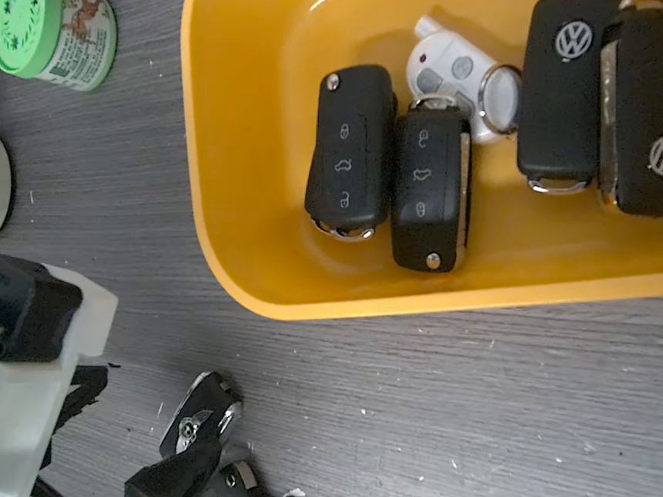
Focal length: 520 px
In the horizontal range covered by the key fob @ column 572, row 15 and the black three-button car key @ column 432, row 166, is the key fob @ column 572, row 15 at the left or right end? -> Right
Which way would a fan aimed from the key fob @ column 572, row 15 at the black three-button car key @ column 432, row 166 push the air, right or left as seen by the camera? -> Left
